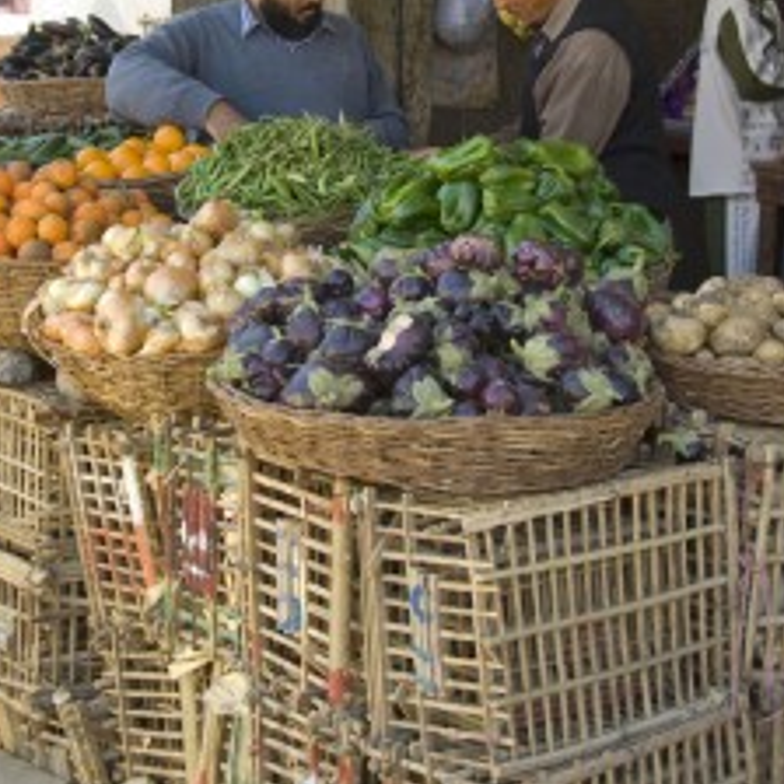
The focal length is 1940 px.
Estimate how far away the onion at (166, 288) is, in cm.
380.1
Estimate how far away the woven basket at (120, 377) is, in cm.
370.3
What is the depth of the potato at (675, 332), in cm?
350.0
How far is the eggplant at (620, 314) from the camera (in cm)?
337.1
